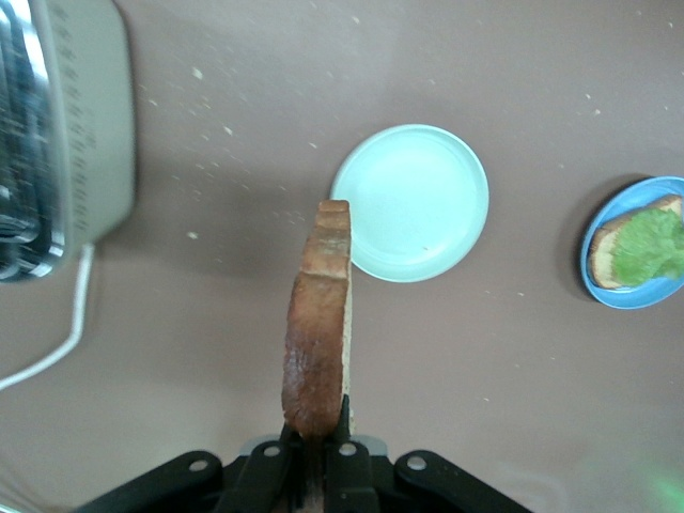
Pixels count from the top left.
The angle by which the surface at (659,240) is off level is 9 deg.
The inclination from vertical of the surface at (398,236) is 88 deg.
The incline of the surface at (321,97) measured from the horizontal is 0 deg.
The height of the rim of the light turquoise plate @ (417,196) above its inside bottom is 0.5 inches.
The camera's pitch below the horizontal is 68 deg.
